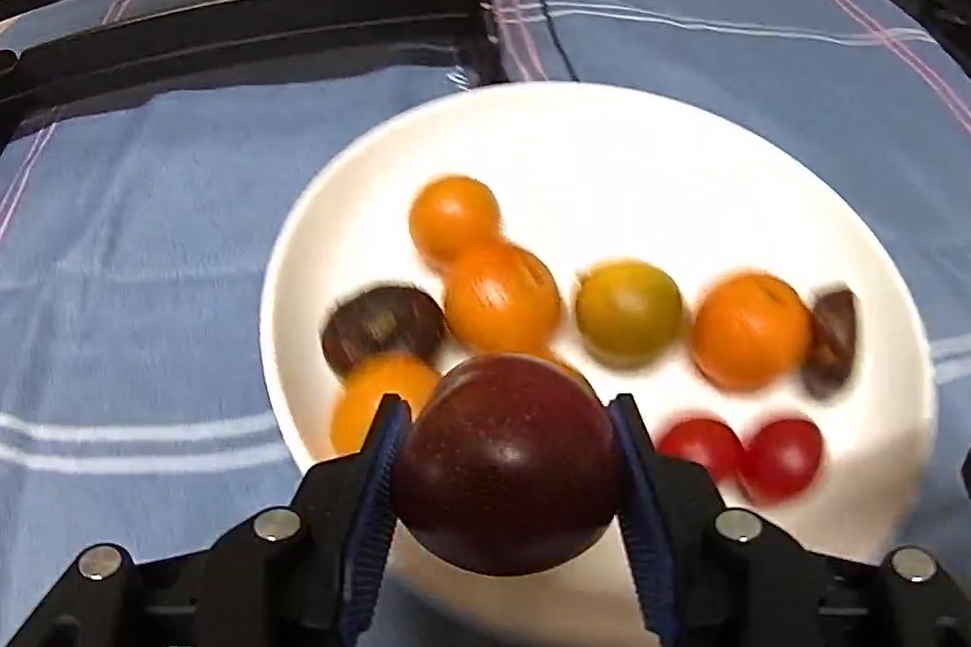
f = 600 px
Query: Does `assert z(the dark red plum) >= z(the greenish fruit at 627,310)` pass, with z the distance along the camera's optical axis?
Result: no
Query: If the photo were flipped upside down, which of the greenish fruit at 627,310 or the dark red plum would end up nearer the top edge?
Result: the dark red plum
